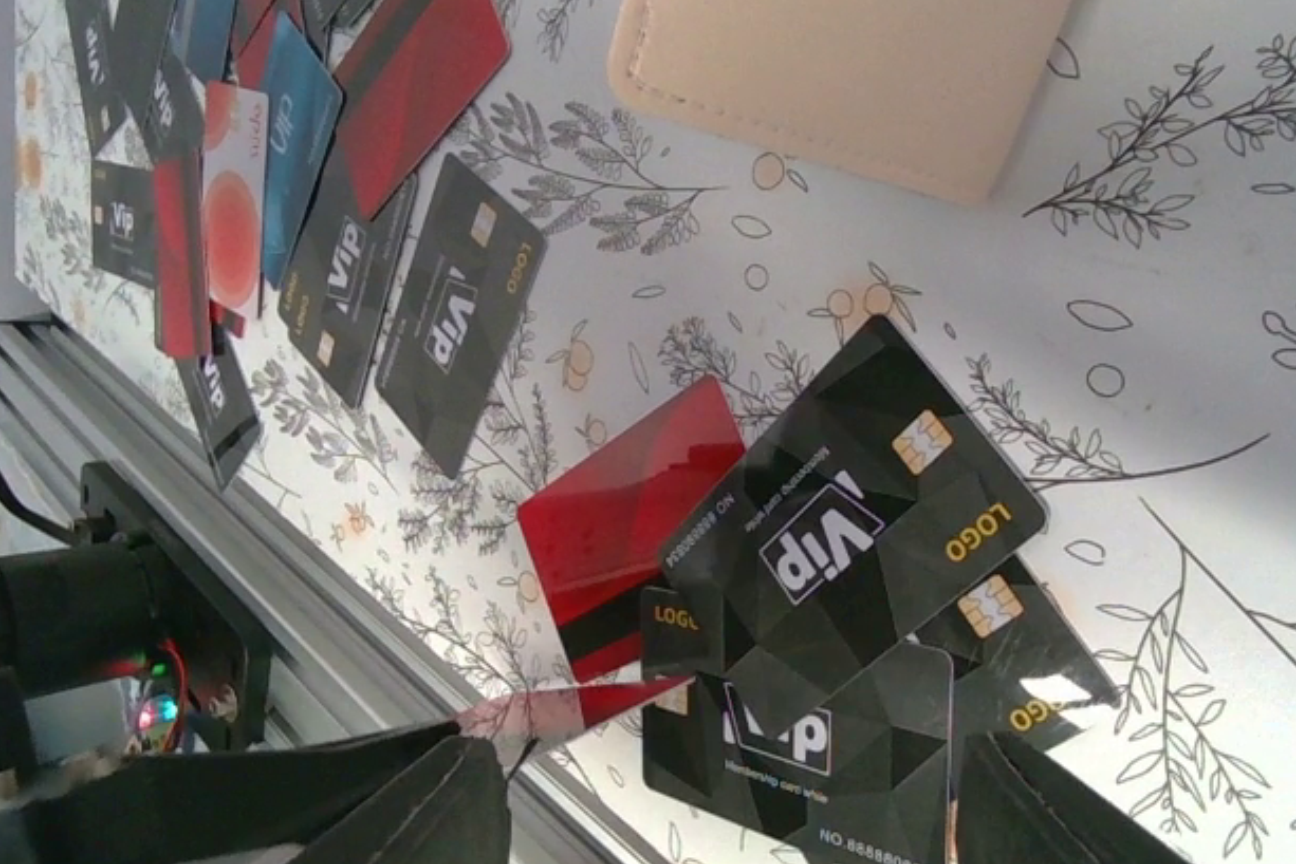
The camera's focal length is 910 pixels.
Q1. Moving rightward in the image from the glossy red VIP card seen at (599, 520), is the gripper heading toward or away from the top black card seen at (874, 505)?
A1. toward

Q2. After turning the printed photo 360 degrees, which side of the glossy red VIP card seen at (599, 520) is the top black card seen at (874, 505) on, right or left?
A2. right

